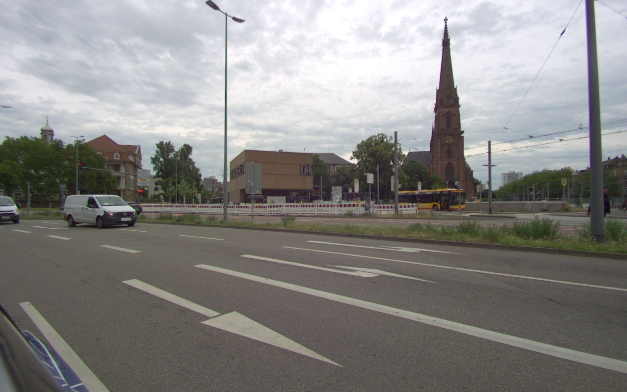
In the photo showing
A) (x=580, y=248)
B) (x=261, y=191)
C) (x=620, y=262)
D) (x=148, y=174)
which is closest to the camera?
(x=620, y=262)

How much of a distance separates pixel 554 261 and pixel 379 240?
4.79m

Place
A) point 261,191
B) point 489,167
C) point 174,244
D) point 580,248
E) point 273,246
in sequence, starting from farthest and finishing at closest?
1. point 489,167
2. point 261,191
3. point 174,244
4. point 273,246
5. point 580,248

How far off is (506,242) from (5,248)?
15.9 metres

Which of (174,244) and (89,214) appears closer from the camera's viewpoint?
(174,244)

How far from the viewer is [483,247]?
8846mm

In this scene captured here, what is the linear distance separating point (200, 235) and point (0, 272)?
7.04 m

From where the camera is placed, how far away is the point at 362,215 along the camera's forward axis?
26241mm

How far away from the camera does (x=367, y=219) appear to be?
81.2 ft

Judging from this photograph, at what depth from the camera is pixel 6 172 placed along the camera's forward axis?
2764 inches

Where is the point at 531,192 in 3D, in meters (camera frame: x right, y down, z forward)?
(26.12, -0.26, 38.23)

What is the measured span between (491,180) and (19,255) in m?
35.0

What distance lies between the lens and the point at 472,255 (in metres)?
7.87

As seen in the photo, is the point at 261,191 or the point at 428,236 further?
the point at 261,191

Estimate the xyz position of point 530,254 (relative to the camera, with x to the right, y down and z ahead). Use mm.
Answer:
(5306, 1385, 7785)

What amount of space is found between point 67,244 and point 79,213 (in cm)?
848

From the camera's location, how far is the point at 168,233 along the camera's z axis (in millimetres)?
14993

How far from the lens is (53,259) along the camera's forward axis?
863 cm

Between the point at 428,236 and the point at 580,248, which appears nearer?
the point at 580,248

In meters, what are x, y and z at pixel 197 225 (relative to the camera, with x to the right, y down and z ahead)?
(-6.16, 1.65, 18.09)

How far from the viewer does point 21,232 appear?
17.6 meters

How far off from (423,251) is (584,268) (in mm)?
3237

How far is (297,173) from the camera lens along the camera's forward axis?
1678 inches
